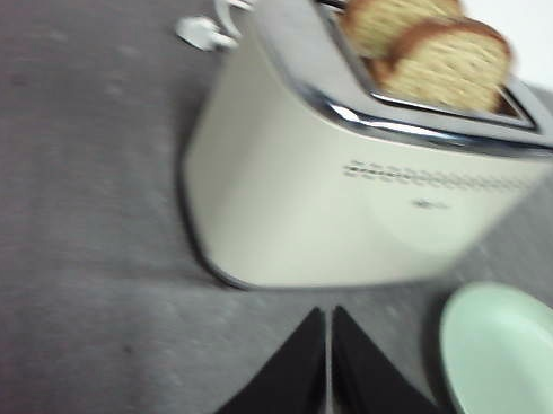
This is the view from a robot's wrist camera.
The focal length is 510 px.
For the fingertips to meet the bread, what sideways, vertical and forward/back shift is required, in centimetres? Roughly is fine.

8 cm right, 3 cm up and 24 cm forward, gripper frame.

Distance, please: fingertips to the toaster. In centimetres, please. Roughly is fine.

Estimated at 20 cm.

